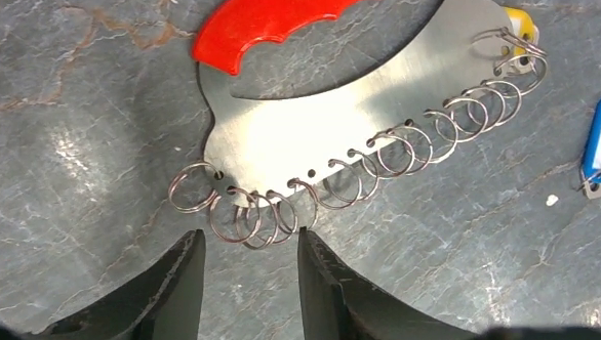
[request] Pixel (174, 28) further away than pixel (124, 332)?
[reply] yes
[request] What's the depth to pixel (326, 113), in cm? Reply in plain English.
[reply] From the lens, pixel (326, 113) is about 19.5 cm away.
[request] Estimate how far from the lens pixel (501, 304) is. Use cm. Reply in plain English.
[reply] Looking through the camera, pixel (501, 304) is about 25.7 cm away.
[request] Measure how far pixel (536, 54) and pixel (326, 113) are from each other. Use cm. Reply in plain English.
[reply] Pixel (536, 54) and pixel (326, 113) sit about 10.9 cm from each other.
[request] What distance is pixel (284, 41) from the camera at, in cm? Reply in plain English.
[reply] Pixel (284, 41) appears at a camera distance of 18.3 cm.
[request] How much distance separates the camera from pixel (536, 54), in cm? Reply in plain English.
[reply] The camera's distance to pixel (536, 54) comes out to 22.3 cm.
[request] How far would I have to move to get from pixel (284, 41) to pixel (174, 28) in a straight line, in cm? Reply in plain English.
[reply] The actual distance between pixel (284, 41) and pixel (174, 28) is close to 4.4 cm.
